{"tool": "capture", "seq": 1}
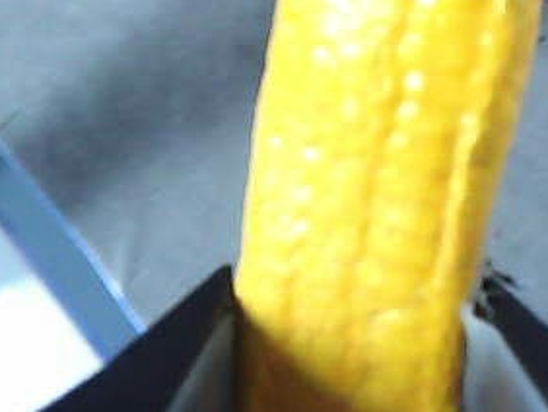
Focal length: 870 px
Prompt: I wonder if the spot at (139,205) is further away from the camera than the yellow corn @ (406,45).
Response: Yes.

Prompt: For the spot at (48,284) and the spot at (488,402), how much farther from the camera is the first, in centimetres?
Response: Approx. 42.0cm.

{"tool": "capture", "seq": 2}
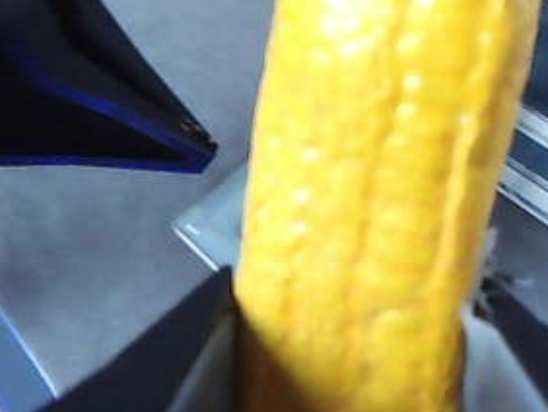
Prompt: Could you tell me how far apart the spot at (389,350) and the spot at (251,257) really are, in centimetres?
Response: Approx. 2.1cm.

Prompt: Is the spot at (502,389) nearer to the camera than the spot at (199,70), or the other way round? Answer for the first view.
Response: The spot at (502,389).

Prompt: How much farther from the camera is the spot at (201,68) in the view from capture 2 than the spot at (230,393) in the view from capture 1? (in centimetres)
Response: 49.2cm.

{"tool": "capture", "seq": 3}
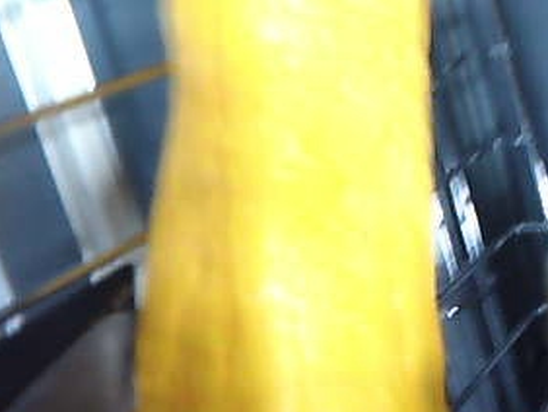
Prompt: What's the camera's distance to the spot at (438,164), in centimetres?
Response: Approx. 25.9cm.

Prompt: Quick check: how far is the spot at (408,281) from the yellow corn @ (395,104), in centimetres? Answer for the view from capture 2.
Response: Approx. 2.1cm.

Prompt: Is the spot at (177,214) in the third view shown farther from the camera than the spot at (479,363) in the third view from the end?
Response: Yes.

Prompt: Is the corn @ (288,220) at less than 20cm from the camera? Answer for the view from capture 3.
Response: Yes.

